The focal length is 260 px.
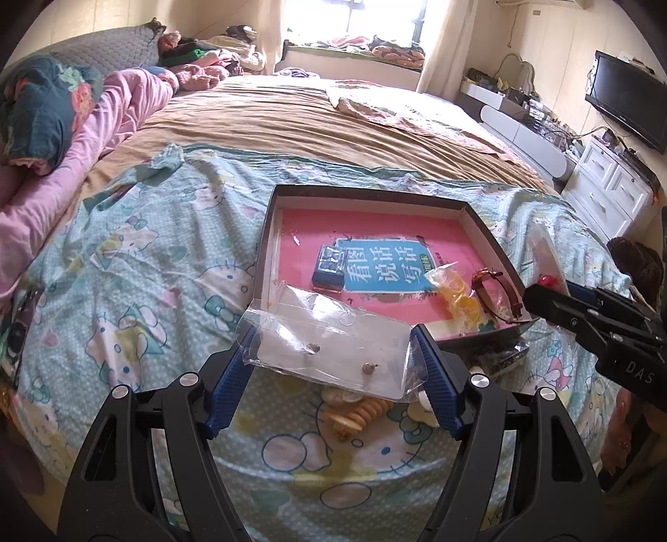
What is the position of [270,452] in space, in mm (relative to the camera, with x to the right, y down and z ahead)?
(-46, 137, 150)

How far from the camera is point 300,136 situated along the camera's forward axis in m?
0.564

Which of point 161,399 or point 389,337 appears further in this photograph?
point 389,337

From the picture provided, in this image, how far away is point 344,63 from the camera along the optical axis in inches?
81.13

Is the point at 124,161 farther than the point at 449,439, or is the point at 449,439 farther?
the point at 124,161

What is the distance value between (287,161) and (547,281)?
443 mm

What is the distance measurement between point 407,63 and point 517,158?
2074 mm

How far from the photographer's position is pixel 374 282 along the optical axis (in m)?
0.275

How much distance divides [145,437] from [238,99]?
1089mm

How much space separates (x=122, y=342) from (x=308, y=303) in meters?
0.211

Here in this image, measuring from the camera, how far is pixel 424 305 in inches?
10.39

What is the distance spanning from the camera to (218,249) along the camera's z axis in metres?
0.277

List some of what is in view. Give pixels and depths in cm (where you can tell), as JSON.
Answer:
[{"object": "small blue box", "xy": [329, 267], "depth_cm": 24.9}, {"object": "Hello Kitty sheet", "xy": [138, 267], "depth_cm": 24.7}, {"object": "white dresser", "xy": [613, 186]}, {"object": "tan blanket", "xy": [291, 121], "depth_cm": 62.8}, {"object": "yellow bangle bag", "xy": [454, 292]}, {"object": "blue card", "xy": [388, 271], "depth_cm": 28.8}]

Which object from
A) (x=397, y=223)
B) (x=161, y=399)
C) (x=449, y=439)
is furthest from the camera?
(x=397, y=223)

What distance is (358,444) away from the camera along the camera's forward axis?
164 millimetres

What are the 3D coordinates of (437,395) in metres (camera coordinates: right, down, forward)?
(0.037, 0.046, 0.079)

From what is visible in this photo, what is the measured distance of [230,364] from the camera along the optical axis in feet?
0.275

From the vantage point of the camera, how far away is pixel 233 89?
0.971 m
